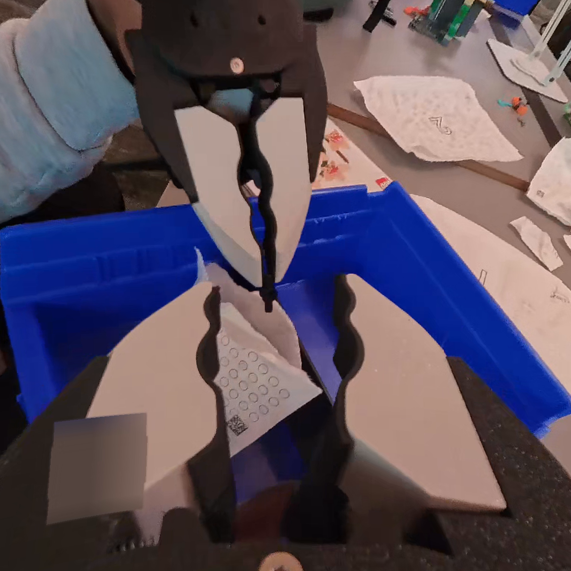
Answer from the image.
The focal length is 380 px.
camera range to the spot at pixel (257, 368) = 208 mm
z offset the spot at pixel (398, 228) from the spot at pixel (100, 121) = 73 mm
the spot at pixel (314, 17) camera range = 739 mm
